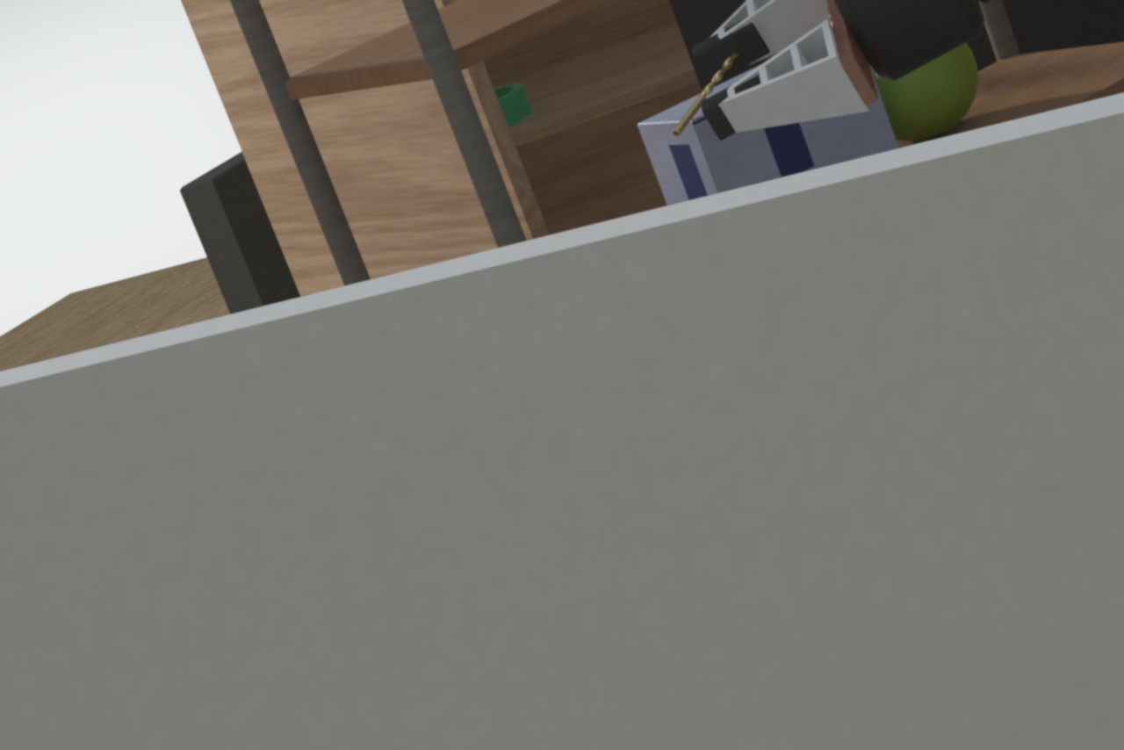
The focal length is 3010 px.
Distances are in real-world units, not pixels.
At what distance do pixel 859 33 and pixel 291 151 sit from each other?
1.735 ft

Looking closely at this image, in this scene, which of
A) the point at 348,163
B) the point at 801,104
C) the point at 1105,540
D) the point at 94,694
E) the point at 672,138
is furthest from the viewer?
the point at 348,163

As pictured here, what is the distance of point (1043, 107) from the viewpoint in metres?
1.72

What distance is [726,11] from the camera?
6.809 ft

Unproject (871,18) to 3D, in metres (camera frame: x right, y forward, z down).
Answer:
(0.121, 1.175, -0.139)

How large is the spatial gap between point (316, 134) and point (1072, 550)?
1663 mm

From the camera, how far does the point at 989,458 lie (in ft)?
2.44

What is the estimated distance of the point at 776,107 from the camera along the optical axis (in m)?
1.18

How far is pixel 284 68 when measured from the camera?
1.63m

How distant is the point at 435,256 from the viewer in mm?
2288

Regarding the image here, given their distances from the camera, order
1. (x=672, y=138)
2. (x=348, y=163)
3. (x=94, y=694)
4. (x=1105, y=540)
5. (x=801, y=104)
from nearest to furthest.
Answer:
(x=1105, y=540)
(x=94, y=694)
(x=801, y=104)
(x=672, y=138)
(x=348, y=163)

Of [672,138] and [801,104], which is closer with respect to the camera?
[801,104]

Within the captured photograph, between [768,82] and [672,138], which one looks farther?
[672,138]

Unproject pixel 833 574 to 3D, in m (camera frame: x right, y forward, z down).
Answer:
(0.070, 0.780, 0.052)

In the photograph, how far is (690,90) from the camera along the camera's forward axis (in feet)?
9.02

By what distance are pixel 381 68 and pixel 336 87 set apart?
0.178 feet

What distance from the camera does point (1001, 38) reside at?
1894 mm

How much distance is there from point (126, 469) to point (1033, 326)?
0.29 metres

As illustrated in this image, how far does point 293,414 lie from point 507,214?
659 millimetres

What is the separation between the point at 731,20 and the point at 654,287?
1.634ft

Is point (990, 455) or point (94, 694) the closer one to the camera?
point (990, 455)

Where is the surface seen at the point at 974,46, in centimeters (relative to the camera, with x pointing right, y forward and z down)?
(27.4, 200.0, -21.8)

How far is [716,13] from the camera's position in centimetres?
208.0
